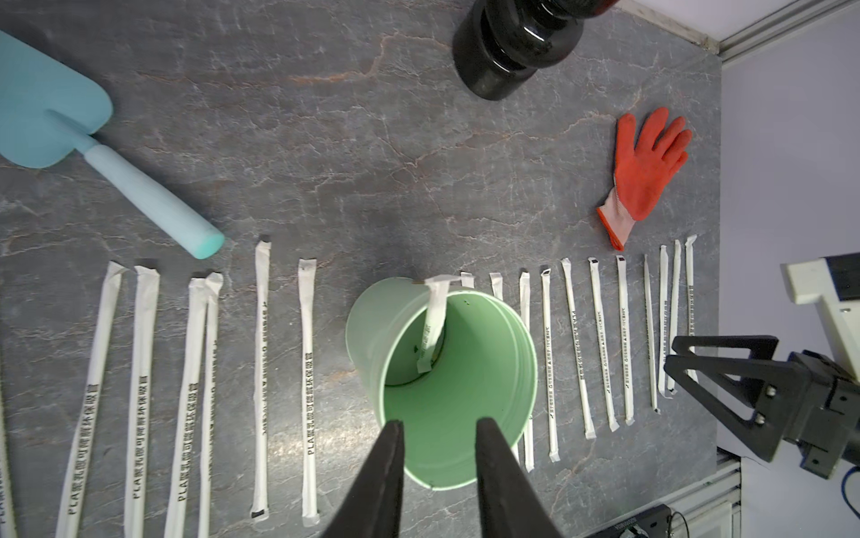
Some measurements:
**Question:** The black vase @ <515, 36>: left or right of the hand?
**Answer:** right

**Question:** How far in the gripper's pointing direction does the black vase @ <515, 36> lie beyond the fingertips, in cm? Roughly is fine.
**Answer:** around 26cm

